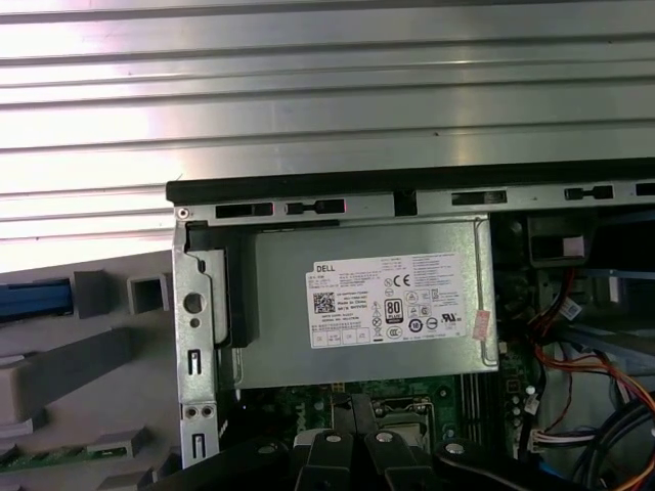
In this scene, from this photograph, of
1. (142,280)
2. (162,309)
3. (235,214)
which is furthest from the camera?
(162,309)

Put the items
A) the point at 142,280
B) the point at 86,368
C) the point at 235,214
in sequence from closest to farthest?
the point at 235,214, the point at 86,368, the point at 142,280

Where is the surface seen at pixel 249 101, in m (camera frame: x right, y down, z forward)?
(-0.070, -0.133, 0.362)

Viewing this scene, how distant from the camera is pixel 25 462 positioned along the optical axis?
1.072 ft

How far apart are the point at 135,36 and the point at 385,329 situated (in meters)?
0.35

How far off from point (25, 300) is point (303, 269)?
0.657 feet

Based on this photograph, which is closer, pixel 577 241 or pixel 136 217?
pixel 577 241

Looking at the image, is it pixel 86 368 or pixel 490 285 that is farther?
pixel 86 368

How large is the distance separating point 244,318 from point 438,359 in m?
0.10

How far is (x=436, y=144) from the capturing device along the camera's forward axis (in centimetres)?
36.5

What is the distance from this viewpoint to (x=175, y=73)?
1.185 feet

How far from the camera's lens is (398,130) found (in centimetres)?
36.4

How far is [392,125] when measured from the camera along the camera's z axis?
0.36m

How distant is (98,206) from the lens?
1.168ft

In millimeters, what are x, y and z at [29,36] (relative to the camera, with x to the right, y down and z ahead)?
(-267, -192, 359)

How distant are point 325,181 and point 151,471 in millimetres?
306

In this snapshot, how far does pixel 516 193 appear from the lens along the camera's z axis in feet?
0.63

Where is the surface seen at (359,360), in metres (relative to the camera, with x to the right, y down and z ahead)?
(0.016, 0.054, 0.199)

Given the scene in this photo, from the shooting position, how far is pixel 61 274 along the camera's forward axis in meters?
0.35

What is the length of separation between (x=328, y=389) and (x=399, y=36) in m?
0.32

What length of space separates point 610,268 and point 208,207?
261 mm

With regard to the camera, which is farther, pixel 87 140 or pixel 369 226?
pixel 87 140

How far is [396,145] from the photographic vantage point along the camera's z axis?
36.4 centimetres
